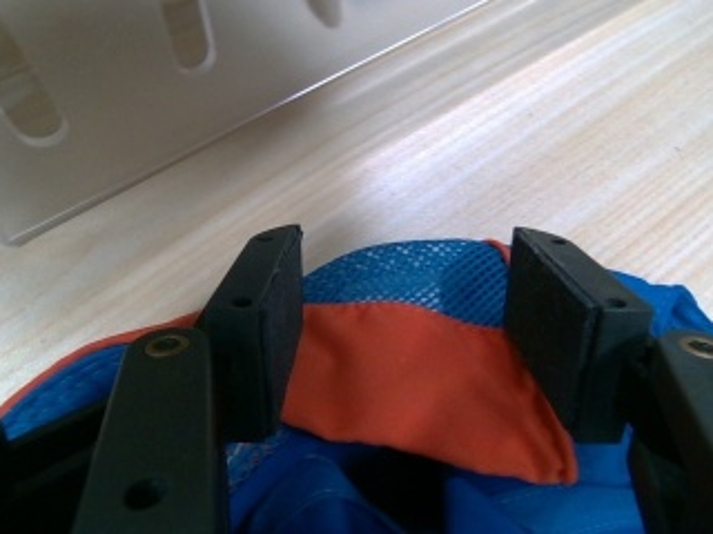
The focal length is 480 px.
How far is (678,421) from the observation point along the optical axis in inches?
2.01

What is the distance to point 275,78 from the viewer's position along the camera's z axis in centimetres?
14.1

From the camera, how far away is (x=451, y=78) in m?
0.161

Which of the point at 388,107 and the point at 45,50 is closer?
the point at 45,50

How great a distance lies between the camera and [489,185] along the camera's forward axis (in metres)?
0.144

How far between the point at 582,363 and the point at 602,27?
158 millimetres

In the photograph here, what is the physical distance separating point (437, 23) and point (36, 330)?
0.508 feet

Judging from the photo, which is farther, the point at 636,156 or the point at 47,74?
the point at 636,156

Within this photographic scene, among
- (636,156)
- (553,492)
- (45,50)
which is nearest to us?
(553,492)

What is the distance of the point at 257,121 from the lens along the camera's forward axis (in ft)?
0.497

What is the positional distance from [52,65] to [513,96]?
129 mm

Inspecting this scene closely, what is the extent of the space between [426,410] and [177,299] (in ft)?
0.258

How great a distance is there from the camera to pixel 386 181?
14.4 centimetres

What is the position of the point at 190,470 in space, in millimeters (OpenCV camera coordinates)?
(-15, 18, 44)

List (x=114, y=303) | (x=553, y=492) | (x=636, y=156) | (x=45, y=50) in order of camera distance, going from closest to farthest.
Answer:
(x=553, y=492)
(x=45, y=50)
(x=114, y=303)
(x=636, y=156)

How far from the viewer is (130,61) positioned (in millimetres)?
110

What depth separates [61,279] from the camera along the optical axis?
13.0 cm

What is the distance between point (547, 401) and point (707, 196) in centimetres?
10.8

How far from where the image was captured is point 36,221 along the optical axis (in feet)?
0.428

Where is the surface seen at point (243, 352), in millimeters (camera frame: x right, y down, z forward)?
(-15, 12, 67)

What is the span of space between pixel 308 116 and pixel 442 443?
4.40 inches

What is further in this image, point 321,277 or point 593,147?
point 593,147

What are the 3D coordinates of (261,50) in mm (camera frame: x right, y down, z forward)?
(-25, -58, 130)
